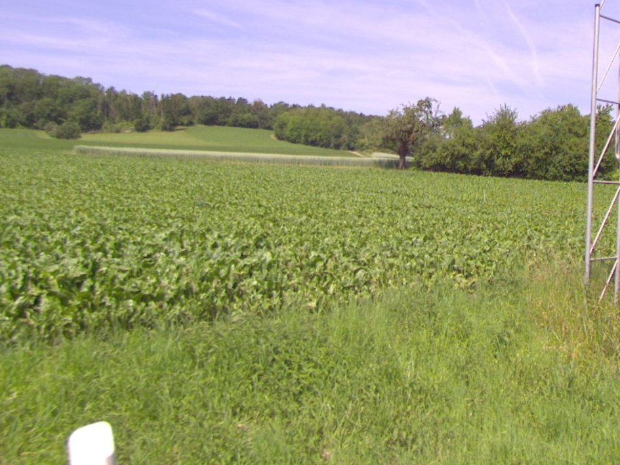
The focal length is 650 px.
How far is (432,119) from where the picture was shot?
70.4 meters

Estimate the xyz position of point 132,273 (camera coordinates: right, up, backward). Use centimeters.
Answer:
(-199, -45, -772)

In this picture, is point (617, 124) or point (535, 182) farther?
point (535, 182)

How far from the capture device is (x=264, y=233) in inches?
495

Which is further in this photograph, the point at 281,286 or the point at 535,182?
the point at 535,182

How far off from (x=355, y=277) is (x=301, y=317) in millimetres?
2612

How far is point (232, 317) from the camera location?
6682mm

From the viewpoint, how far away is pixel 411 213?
21329mm

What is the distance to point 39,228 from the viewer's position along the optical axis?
38.3 feet

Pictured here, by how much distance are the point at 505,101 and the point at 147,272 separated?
5782 centimetres

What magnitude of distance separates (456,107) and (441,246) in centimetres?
5573

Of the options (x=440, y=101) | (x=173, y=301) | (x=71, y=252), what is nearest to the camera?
(x=173, y=301)

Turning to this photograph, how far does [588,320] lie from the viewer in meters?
6.49

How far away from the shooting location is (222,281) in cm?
785

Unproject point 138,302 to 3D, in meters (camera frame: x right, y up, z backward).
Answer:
(-1.66, -0.66, -6.67)

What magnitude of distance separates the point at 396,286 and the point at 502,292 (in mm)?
1353

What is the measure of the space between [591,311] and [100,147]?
7708 cm

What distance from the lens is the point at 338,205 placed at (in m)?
24.6

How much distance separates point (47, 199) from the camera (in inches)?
837

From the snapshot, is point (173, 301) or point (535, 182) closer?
point (173, 301)

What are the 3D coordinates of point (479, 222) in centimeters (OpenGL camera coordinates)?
(515, 31, -1927)

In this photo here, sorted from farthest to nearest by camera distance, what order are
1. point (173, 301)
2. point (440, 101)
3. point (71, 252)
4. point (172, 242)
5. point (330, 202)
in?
point (440, 101) > point (330, 202) > point (172, 242) > point (71, 252) > point (173, 301)

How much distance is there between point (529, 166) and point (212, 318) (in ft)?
184
